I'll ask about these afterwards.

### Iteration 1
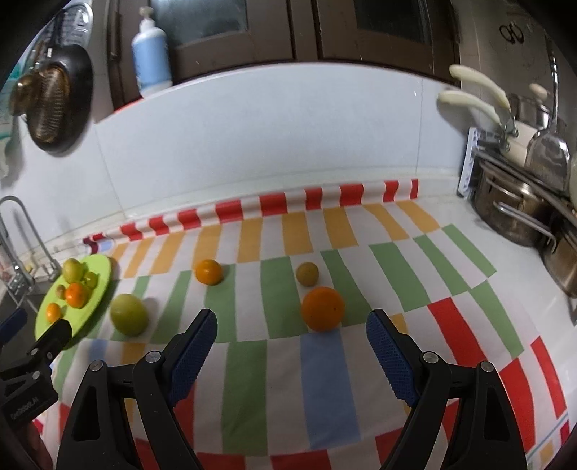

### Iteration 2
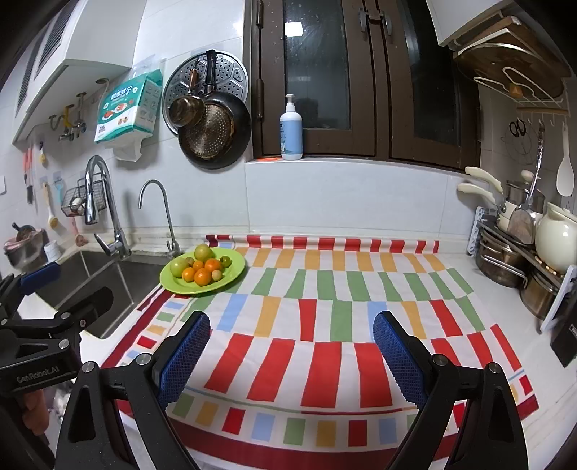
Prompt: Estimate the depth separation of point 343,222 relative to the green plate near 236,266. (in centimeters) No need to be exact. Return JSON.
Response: {"value_cm": 8}

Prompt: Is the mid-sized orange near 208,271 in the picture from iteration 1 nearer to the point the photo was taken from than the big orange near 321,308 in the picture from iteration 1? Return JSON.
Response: {"value": false}

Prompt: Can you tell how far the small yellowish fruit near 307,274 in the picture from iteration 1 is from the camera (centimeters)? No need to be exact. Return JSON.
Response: {"value_cm": 24}

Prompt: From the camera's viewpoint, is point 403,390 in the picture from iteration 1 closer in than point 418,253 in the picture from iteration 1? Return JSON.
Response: {"value": true}

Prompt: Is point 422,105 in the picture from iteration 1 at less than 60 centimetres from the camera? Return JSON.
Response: {"value": true}

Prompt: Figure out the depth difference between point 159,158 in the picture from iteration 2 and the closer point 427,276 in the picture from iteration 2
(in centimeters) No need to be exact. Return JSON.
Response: {"value_cm": 11}

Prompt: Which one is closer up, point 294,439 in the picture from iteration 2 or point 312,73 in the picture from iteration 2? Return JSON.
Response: {"value": "point 294,439 in the picture from iteration 2"}

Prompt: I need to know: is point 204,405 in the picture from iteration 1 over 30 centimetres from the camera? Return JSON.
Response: {"value": false}

